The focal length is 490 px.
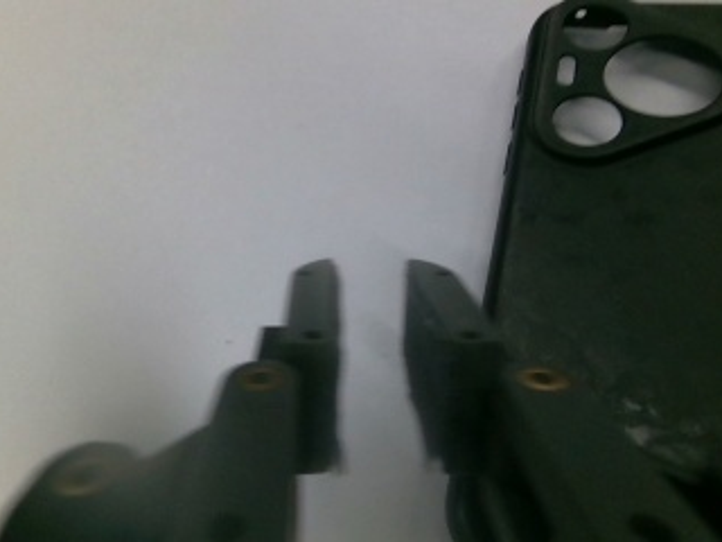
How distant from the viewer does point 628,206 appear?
12.8 cm

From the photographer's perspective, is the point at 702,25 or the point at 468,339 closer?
the point at 468,339

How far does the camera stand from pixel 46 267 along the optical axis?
0.518ft

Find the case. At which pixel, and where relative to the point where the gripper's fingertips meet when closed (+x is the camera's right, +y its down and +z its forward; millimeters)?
[639,226], offset (64, -19, 6)

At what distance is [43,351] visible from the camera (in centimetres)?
14.6

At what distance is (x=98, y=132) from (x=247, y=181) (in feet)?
0.228

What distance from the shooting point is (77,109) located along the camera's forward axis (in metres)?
0.187

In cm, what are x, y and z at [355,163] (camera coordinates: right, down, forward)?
(-0.2, -3.4, 15.7)

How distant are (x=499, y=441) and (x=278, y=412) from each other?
0.032 metres

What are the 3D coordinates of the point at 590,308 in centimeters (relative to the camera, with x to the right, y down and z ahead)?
(4.4, 0.7, 9.9)

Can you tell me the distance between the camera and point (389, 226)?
146 mm

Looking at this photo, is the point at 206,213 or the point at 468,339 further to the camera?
the point at 206,213

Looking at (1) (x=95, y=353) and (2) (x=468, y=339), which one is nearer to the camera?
(2) (x=468, y=339)

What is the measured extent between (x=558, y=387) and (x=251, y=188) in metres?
0.117

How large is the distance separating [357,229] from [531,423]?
0.305ft

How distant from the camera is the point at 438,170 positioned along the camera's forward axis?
15.2 cm

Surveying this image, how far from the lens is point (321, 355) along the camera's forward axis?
0.078 metres

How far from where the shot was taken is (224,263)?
0.489 ft
